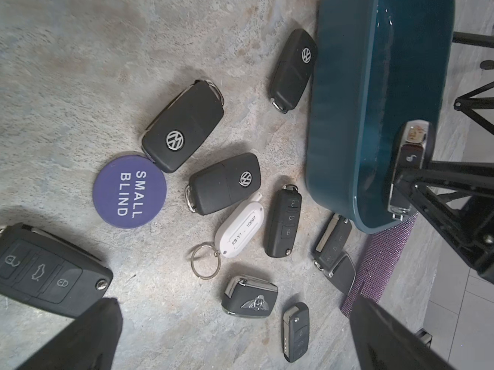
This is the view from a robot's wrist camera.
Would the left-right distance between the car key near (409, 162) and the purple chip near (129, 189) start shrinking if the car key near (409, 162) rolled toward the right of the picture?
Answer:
no
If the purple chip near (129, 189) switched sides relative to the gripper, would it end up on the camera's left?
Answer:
no
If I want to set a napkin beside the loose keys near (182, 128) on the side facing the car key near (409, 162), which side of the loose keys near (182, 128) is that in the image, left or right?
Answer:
right
